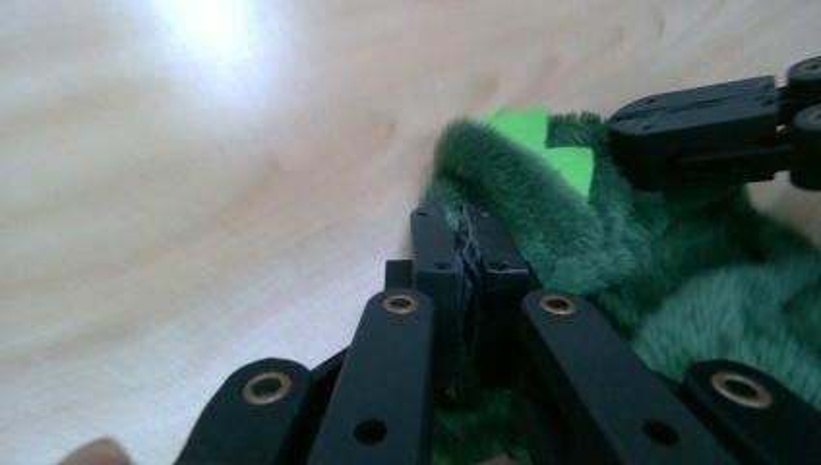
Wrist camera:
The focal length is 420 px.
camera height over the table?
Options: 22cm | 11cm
11cm
